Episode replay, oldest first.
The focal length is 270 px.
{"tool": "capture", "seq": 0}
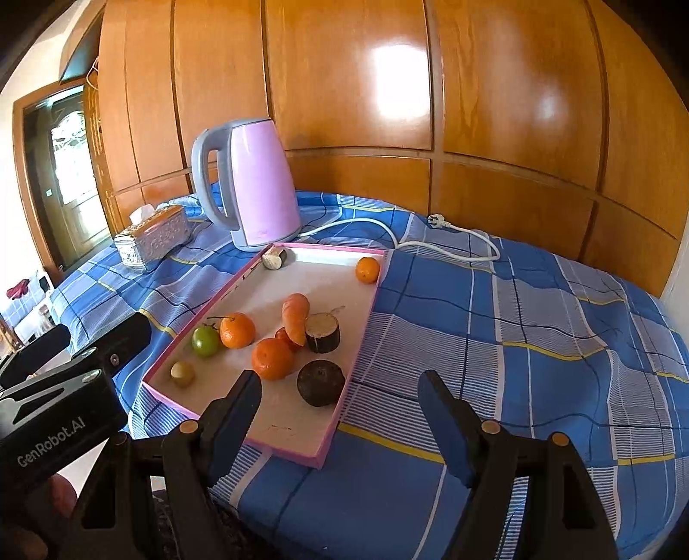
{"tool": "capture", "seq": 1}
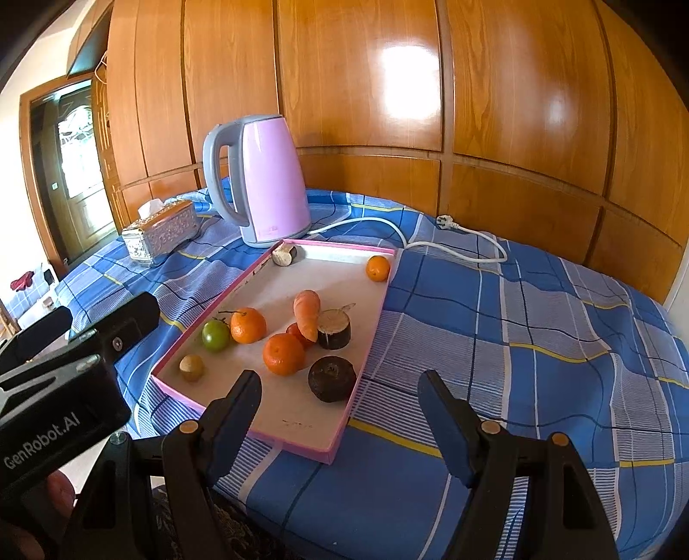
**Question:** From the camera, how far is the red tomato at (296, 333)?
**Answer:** 25.6 centimetres

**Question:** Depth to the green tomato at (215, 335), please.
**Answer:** 25.5 centimetres

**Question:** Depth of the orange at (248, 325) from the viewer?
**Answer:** 26.2 centimetres

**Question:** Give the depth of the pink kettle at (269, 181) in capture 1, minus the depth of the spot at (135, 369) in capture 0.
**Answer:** 15.8 centimetres

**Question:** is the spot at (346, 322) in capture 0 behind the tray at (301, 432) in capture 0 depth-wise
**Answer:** yes

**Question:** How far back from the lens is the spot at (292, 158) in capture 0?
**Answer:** 57.1 centimetres

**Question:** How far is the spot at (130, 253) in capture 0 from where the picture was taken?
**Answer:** 43.8 centimetres

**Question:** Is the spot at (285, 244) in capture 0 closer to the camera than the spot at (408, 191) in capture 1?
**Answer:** yes

